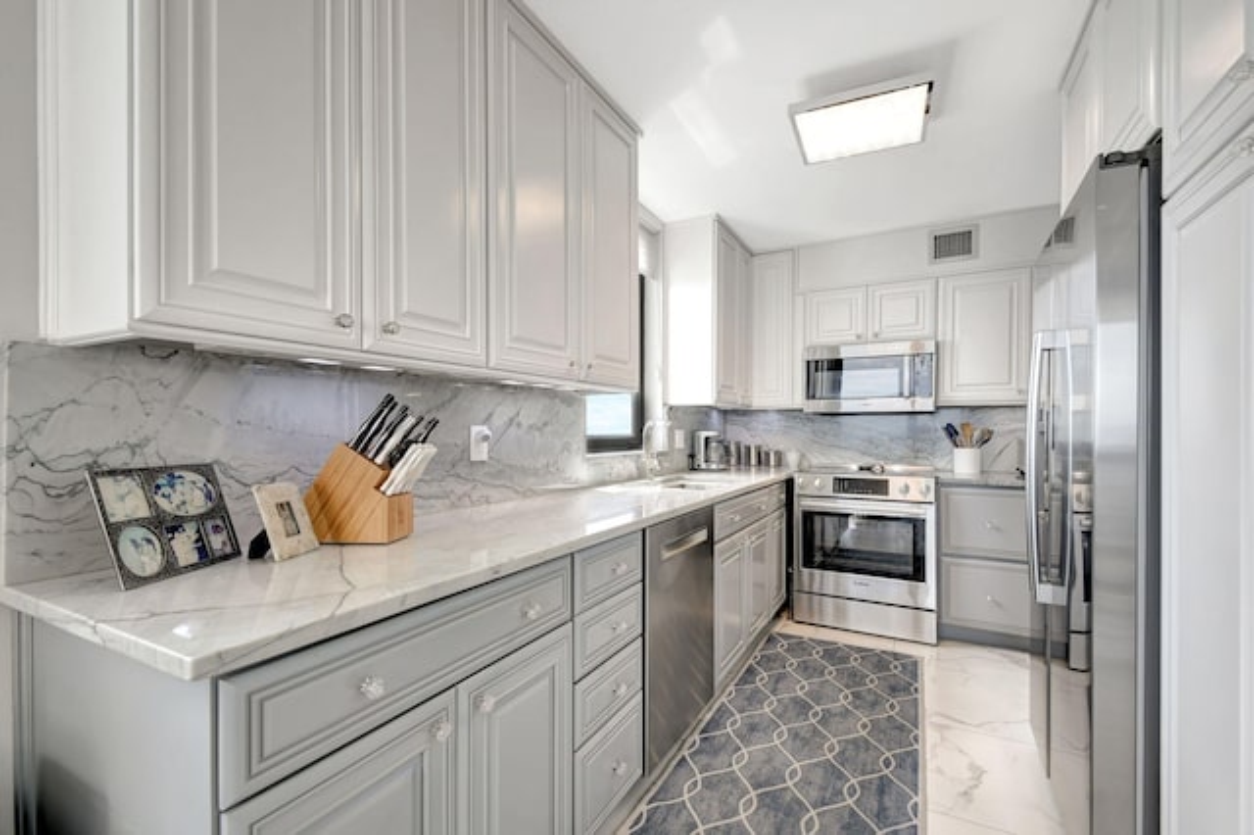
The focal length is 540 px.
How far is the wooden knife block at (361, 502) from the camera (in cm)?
128.9
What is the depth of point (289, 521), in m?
1.168
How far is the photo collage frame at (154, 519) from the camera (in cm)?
102.5
